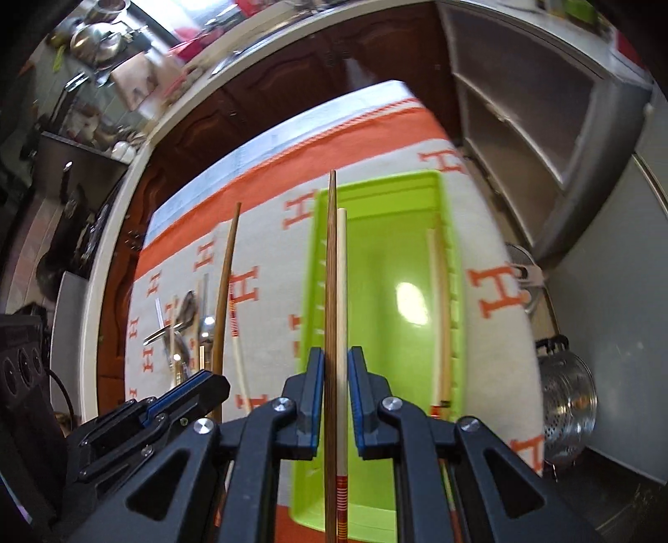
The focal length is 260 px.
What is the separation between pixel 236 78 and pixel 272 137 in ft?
1.510

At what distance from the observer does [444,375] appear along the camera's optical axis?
6.84 inches

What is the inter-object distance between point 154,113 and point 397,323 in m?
1.261

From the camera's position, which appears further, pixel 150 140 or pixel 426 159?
pixel 150 140

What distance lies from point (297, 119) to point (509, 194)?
71.4cm

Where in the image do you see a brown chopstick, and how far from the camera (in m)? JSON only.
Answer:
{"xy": [331, 267], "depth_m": 0.139}

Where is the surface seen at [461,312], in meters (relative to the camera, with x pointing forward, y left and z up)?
(0.152, -0.082, -0.016)

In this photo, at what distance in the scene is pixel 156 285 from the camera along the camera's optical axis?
404mm

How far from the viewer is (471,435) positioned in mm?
61

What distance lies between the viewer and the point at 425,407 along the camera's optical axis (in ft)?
0.578

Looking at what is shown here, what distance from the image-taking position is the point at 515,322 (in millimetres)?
168

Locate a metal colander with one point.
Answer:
[568, 401]

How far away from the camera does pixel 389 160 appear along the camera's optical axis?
266mm

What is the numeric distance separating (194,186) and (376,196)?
0.447 meters

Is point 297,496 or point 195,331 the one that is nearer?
point 297,496

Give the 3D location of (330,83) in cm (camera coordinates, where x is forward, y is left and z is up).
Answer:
(64.1, 1.4, 67.1)

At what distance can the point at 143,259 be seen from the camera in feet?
1.556

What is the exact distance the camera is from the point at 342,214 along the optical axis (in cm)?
15.1

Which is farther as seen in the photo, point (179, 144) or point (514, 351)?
point (179, 144)

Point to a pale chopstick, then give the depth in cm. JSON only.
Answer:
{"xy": [438, 301], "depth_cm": 19.3}
